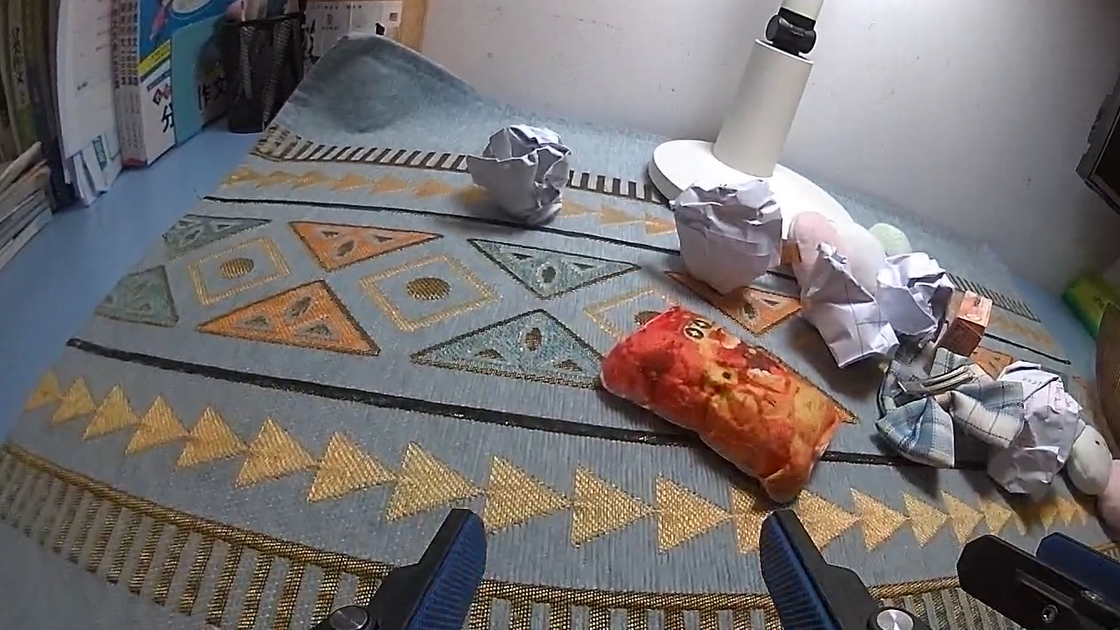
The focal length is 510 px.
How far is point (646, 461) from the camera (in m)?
0.17
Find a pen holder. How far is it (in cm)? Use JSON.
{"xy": [258, 51], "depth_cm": 25.4}
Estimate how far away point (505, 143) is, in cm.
23.0
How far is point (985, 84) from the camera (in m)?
0.34
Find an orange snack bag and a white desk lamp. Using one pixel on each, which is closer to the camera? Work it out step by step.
Orange snack bag: at (681, 364), depth ~ 17.4 cm
White desk lamp: at (756, 126), depth ~ 32.5 cm
Compare the depths: 17.4 < 32.5
Answer: orange snack bag
